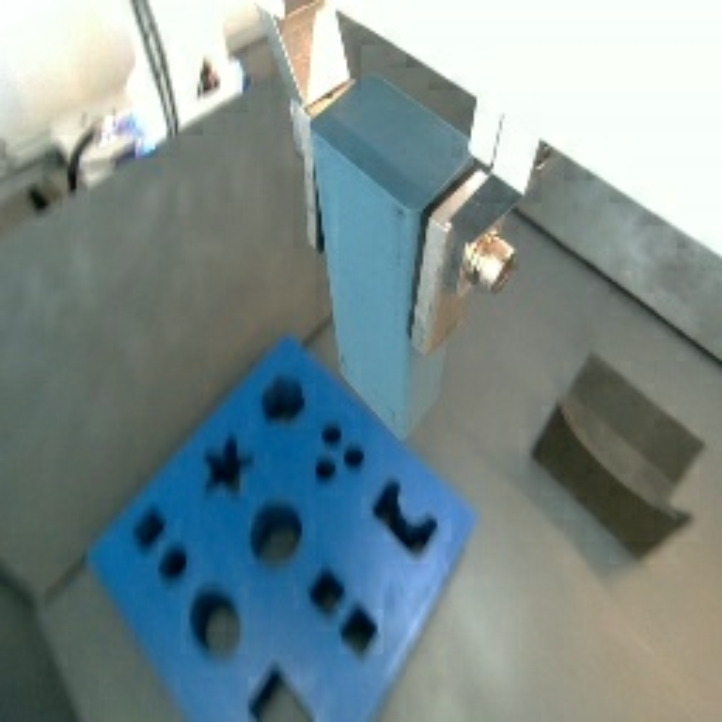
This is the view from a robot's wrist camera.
Depth estimate for the spot at (415, 353), please. -> approx. 15.9 cm
depth from camera for the spot at (720, 415) -> approx. 47.0 cm
From where this photo was taken, how far away is the spot at (520, 258)? -> approx. 57.8 cm
What's the camera depth reading for the spot at (559, 472)? -> approx. 42.7 cm
Tell me the distance from the viewpoint to the spot at (74, 54). -> approx. 71.9 cm
